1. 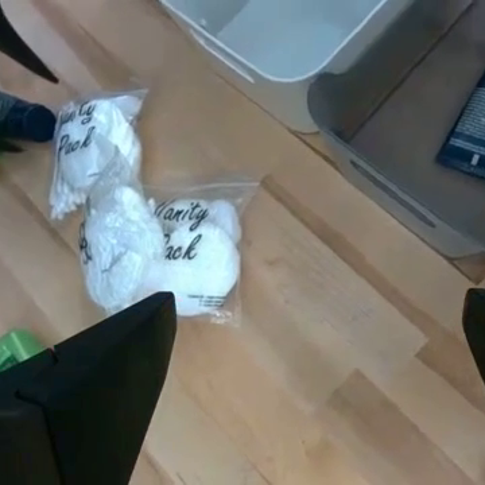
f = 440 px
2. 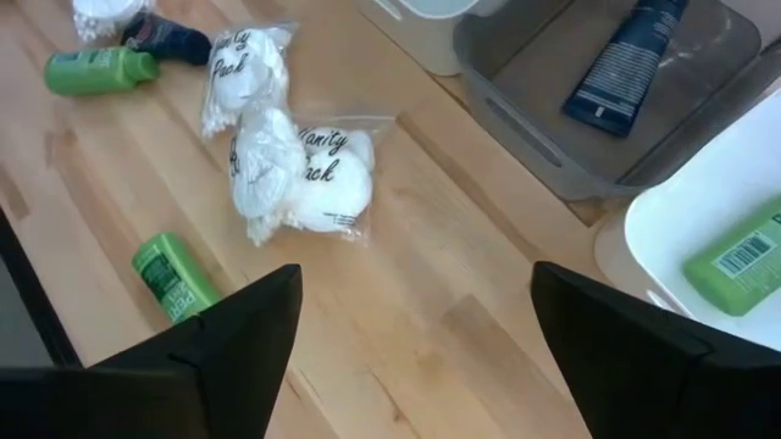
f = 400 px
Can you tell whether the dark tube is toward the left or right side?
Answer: right
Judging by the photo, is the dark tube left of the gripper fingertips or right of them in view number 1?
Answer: right
